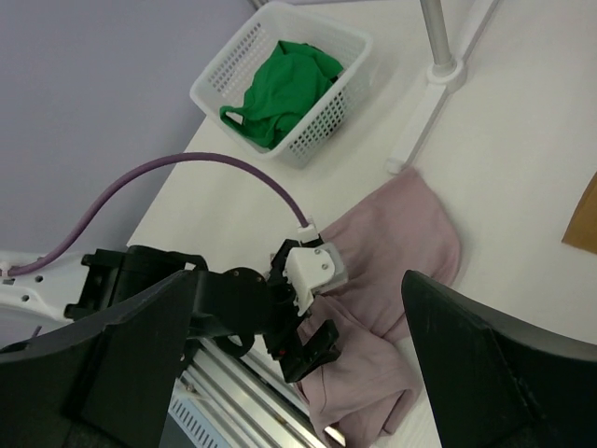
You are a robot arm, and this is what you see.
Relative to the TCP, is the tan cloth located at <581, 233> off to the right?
Yes.

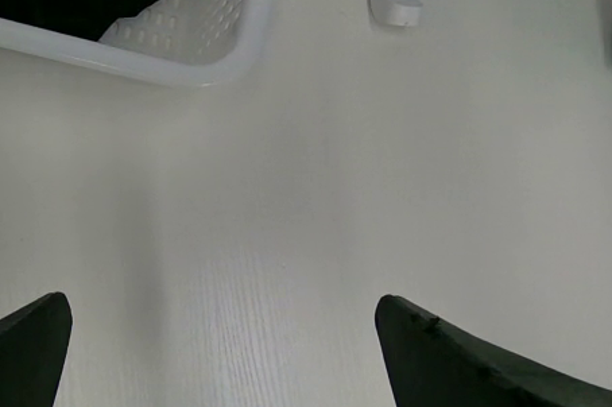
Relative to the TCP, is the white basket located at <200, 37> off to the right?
No.

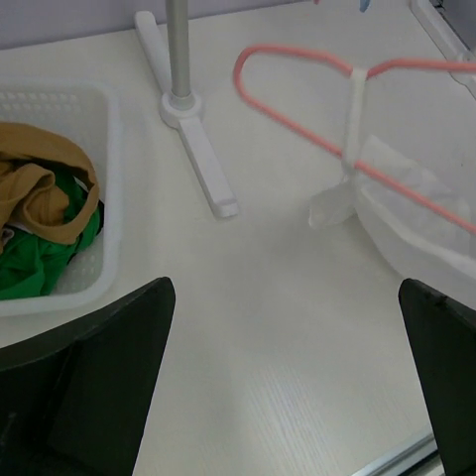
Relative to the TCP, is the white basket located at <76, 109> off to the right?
No.

